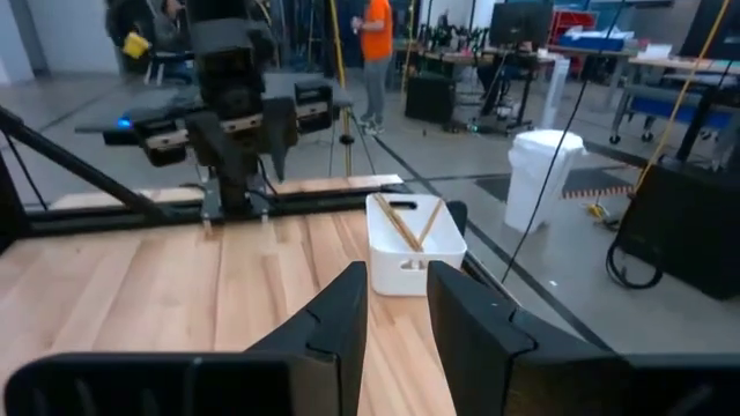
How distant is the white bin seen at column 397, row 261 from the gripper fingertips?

17 inches.

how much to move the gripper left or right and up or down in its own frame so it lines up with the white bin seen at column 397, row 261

Right: 1 inch, then down: 8 inches.

